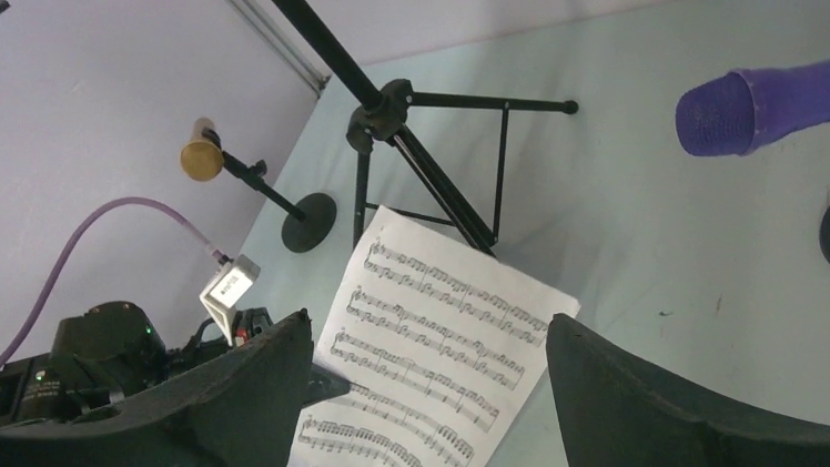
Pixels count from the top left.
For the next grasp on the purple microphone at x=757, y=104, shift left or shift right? Right.
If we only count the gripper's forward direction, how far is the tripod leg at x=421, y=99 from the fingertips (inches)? About 13 in.
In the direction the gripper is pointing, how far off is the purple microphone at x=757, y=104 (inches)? About 6 in.
